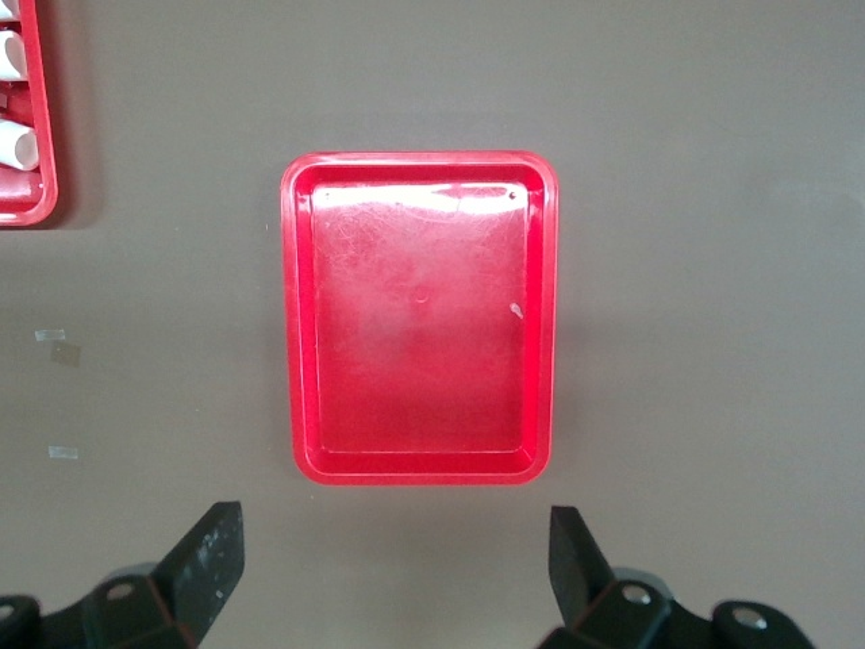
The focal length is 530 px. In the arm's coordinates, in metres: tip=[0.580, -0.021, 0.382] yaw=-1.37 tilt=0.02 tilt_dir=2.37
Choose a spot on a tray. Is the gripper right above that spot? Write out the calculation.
Tray: at (421, 318)
Spot straight below the gripper: (428, 336)
Offset right in the image ≈ -0.007 m
Offset up in the image ≈ 0.020 m
Image right, in the arm's axes = (cos(yaw), sin(yaw)) = (cos(-1.37), sin(-1.37)) = (0.199, -0.980)
Image up, in the arm's axes = (-sin(yaw), cos(yaw)) = (0.980, 0.199)
Move = offset right · image right + offset up · image up = -0.007 · (0.199, -0.980) + 0.020 · (0.980, 0.199) = (0.018, 0.011) m
Goal = tip + move = (0.580, -0.021) + (0.018, 0.011) = (0.598, -0.010) m
Length of the move = √(0.018² + 0.011²) = 0.021 m
Lined up (within 0.02 m)? 0.021 ≥ 0.02, so no
